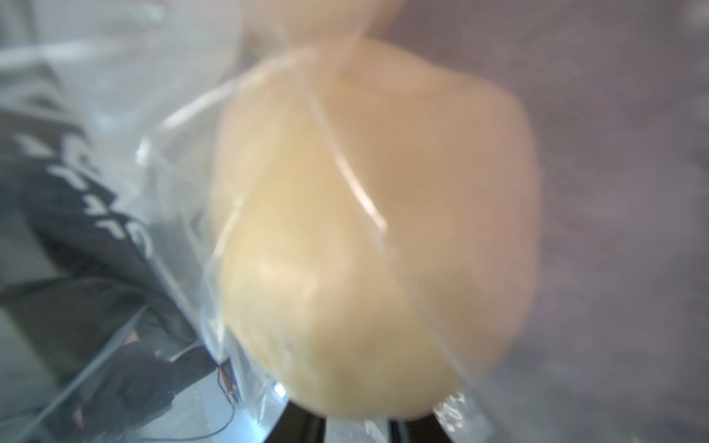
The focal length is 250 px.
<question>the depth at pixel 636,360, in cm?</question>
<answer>6.3 cm</answer>
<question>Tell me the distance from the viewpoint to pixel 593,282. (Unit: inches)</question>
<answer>2.5 in</answer>
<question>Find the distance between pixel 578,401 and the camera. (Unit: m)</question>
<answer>0.073 m</answer>
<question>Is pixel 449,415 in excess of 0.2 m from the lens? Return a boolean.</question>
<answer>False</answer>
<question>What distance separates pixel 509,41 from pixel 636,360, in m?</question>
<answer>0.082 m</answer>
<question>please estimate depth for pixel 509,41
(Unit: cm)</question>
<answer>6.4 cm</answer>
